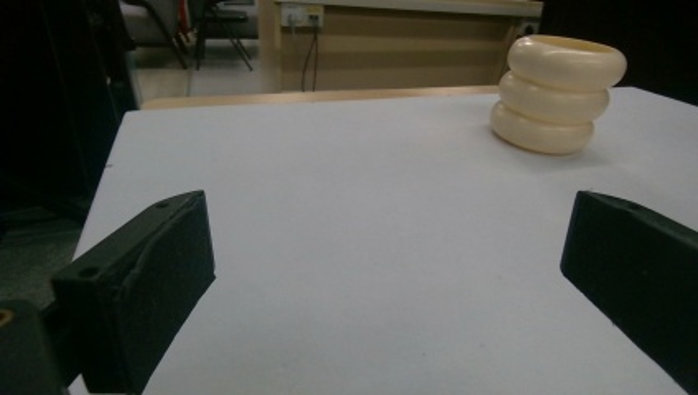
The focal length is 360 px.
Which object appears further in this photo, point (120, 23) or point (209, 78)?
point (209, 78)

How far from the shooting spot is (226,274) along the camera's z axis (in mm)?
196

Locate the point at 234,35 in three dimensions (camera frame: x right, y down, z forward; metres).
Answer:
(-1.025, -1.453, 3.179)

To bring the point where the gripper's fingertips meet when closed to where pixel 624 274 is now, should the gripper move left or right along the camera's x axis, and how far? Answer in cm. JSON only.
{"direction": "right", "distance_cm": 5.0}

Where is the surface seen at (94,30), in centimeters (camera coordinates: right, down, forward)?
(-81.8, -53.8, 113.8)

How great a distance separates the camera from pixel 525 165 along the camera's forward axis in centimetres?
34.2

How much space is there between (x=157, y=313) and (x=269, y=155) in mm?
256

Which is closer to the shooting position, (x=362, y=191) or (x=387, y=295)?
(x=387, y=295)

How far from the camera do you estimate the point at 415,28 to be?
1.631 meters

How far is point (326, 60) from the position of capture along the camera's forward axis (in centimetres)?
159.3

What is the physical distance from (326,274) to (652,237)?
6.09 inches

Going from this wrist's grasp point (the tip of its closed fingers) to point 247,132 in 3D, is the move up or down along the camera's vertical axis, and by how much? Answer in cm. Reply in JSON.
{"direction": "up", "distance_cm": 6.6}

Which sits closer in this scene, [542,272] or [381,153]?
[542,272]

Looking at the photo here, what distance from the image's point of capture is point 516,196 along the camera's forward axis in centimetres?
29.0

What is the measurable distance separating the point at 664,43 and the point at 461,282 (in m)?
1.088

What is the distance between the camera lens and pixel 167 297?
0.236 feet

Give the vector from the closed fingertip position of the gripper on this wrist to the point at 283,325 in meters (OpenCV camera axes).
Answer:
(-0.041, 0.059, 0.060)

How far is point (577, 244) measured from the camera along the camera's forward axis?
89 millimetres

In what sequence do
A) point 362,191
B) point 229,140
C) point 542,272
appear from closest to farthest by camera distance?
point 542,272, point 362,191, point 229,140

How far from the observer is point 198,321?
0.553 feet

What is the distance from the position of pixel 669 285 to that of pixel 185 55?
383.8cm

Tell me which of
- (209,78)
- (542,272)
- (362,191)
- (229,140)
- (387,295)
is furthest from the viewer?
(209,78)

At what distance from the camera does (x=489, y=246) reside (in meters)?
0.235

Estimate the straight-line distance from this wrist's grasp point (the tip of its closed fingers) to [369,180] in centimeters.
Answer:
18.4

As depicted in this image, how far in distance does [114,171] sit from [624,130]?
560 millimetres

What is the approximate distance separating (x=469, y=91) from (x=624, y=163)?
294mm

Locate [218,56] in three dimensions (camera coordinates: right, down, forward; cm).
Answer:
(-123.4, -132.8, 334.7)
